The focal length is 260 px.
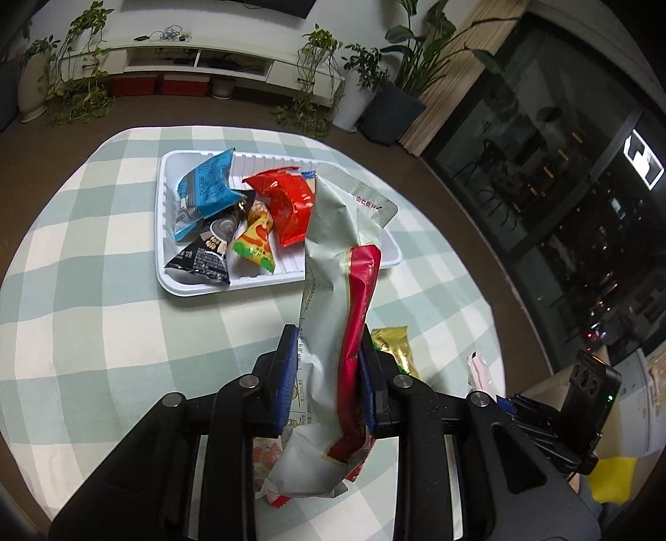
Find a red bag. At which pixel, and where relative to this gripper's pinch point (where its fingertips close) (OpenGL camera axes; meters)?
[287,204], offset (-0.042, 0.105, -0.150)

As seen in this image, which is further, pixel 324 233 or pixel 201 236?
pixel 201 236

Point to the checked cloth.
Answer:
(104, 233)

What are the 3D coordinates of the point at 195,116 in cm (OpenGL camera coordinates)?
(-79.6, 91.8, -122.6)

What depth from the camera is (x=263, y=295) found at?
0.247 meters

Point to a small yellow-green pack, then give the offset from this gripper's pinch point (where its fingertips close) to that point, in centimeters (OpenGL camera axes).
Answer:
(254, 237), offset (-6.7, 6.3, -10.6)

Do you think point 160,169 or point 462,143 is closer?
point 160,169

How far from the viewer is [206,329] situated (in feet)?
0.655

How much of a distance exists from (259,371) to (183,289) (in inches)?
5.12

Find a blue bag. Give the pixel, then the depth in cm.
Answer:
[206,183], 22.9 cm

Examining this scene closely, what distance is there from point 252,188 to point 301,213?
0.098 metres

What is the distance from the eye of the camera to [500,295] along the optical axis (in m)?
1.683

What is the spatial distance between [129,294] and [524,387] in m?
1.991

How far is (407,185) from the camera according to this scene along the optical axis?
1.873 meters

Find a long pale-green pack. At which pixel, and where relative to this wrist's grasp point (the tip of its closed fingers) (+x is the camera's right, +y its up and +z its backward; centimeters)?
(337,258), offset (0.5, 3.9, 2.2)

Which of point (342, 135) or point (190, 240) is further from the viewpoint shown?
point (342, 135)

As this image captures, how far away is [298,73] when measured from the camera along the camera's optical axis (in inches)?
54.63

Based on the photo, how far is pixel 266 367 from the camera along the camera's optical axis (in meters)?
0.092

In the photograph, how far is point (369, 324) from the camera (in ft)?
0.933

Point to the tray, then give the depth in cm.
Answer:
[165,233], 20.1 cm

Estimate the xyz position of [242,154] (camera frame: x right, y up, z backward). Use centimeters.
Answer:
(-11.5, 15.7, -32.1)

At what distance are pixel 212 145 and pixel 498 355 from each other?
0.605 metres

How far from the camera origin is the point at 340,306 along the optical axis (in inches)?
4.13
